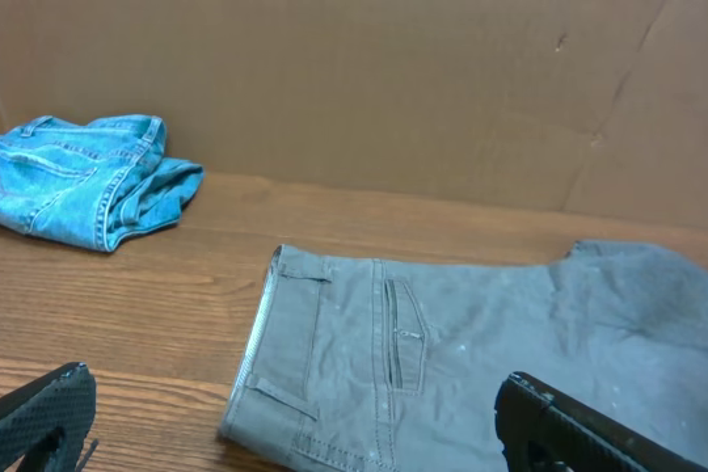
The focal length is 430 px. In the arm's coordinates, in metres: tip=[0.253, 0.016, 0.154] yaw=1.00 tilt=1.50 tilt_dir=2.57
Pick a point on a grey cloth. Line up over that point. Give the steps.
Grey cloth: at (390, 341)
Where the gripper would land: below the picture
Gap right in the picture ≈ 0.093 m
Gap up in the picture ≈ 0.192 m
Picture right, in the arm's axes = (cos(yaw), sin(yaw)) = (cos(1.00), sin(1.00)) = (0.540, 0.841)
Picture up, in the arm's axes = (-sin(yaw), cos(yaw)) = (-0.841, 0.540)
Move = gap right * picture right + gap up * picture up = 0.093 * (0.540, 0.841) + 0.192 * (-0.841, 0.540) = (-0.111, 0.182) m
Goal = tip + move = (0.253, 0.016) + (-0.111, 0.182) = (0.142, 0.198) m
Length of the move = sqrt((-0.111)^2 + 0.182^2) = 0.213 m
Lined up before the move (within 0.02 m)? 0.213 >= 0.02, so no
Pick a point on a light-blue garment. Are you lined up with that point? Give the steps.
Light-blue garment: at (80, 185)
Where the gripper would land: below the picture
Gap right in the picture ≈ -0.215 m
Gap up in the picture ≈ 0.341 m
Picture right, in the arm's axes = (cos(yaw), sin(yaw)) = (cos(1.00), sin(1.00)) = (0.540, 0.841)
Picture up, in the arm's axes = (-sin(yaw), cos(yaw)) = (-0.841, 0.540)
Move = gap right * picture right + gap up * picture up = -0.215 * (0.540, 0.841) + 0.341 * (-0.841, 0.540) = (-0.403, 0.003) m
Goal = tip + move = (0.253, 0.016) + (-0.403, 0.003) = (-0.150, 0.019) m
Length of the move = sqrt((-0.403)^2 + 0.003^2) = 0.403 m
Lined up (within 0.02 m)? 0.403 >= 0.02, so no
